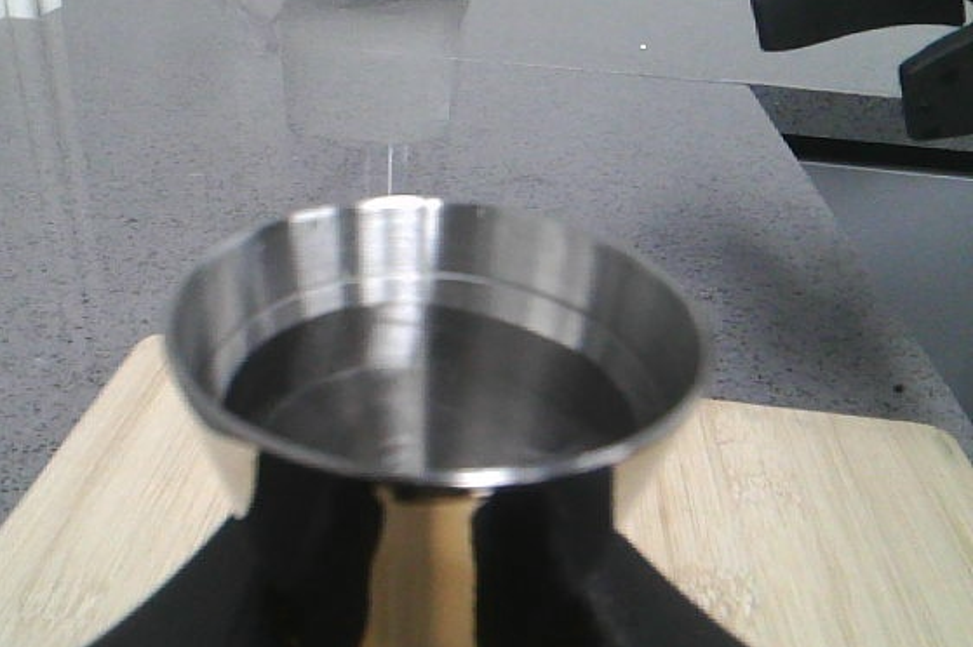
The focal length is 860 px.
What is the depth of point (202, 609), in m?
0.075
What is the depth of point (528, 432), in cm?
9.3
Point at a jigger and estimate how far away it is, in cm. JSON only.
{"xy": [441, 371], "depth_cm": 10.1}
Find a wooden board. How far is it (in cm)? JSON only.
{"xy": [811, 527], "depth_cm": 24.7}
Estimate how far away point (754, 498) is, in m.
0.255
